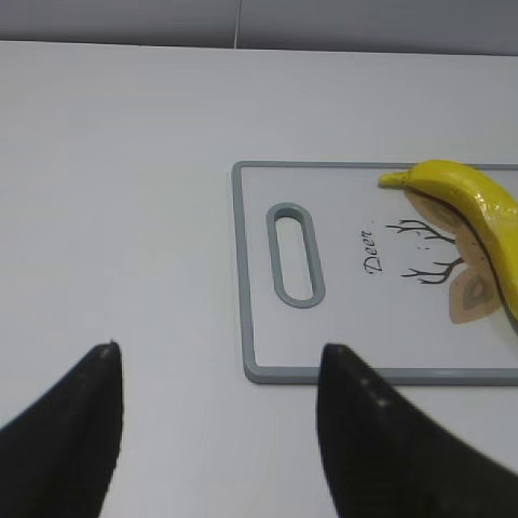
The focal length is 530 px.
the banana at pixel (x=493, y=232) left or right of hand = right
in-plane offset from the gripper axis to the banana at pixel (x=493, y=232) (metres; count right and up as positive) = (0.225, -0.070)
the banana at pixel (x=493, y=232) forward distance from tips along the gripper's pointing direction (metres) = 0.307
